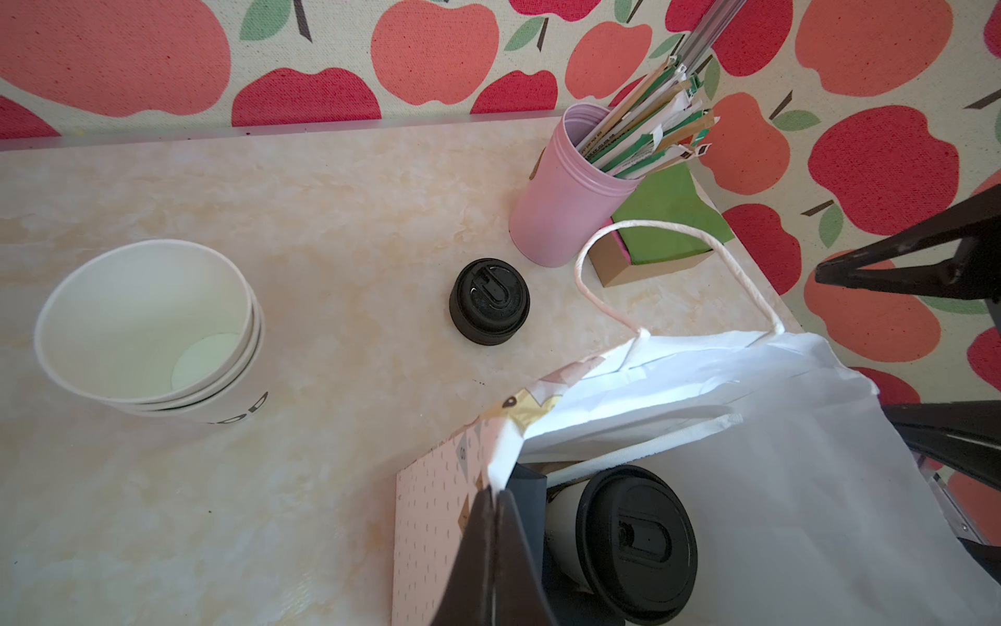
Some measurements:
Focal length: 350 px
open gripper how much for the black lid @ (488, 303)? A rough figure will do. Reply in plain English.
The black lid @ (488, 303) measures 9 centimetres across.
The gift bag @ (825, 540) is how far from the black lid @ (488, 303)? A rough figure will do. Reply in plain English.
As the crow flies, the black lid @ (488, 303) to the gift bag @ (825, 540) is 29 centimetres.
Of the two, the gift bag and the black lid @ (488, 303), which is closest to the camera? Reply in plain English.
From the camera's viewpoint, the closer of the gift bag and the black lid @ (488, 303) is the gift bag.
